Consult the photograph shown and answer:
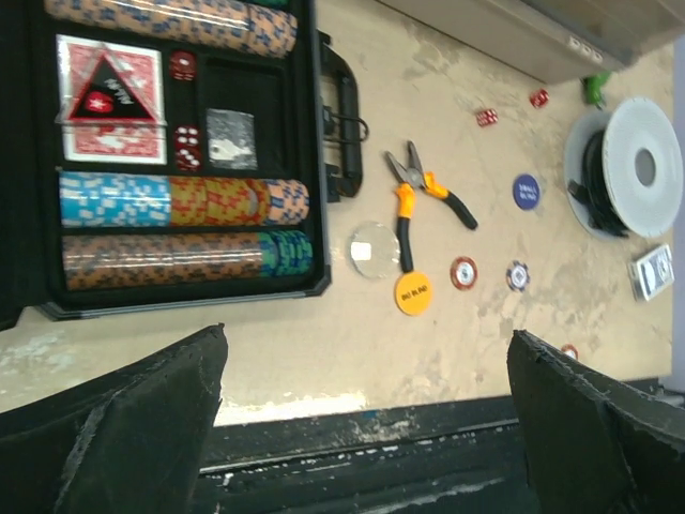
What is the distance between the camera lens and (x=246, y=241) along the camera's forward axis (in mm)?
387

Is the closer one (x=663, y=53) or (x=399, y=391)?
(x=399, y=391)

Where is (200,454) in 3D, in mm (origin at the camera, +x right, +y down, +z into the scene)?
(-38, 54, 128)

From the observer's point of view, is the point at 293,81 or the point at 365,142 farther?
the point at 365,142

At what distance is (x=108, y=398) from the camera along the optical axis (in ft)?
0.298

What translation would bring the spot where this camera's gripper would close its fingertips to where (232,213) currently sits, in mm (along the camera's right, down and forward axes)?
(-96, -60, 235)

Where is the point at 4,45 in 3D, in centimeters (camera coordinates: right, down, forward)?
(-21.1, -13.3, 31.3)

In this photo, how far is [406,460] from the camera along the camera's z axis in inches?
19.35

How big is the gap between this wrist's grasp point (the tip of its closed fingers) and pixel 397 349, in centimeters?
36.0

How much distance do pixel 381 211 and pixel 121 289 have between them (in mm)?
257

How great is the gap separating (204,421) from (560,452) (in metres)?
0.094

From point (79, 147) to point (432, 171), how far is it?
34.0 cm

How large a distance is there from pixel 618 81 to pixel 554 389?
30.23 inches

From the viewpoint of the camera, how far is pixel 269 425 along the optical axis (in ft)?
1.425

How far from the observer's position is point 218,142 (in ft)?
1.360

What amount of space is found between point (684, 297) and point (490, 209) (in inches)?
18.48

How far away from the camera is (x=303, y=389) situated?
450mm

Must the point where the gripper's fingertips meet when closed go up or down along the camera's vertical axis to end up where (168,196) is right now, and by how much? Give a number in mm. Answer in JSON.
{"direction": "up", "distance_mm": 71}

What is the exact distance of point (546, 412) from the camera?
0.350 ft

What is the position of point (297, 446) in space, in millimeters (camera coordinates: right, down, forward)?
(-43, 181, 445)

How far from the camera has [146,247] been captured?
1.161ft

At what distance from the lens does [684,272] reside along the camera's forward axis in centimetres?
74.4

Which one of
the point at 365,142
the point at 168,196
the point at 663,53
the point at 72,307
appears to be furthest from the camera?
the point at 663,53

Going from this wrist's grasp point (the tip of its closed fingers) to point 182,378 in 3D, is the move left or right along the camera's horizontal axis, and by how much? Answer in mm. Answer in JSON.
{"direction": "left", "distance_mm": 48}

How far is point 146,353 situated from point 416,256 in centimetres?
28.1

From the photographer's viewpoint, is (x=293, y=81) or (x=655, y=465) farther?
(x=293, y=81)

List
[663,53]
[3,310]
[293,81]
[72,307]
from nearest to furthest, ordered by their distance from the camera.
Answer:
[3,310] → [72,307] → [293,81] → [663,53]
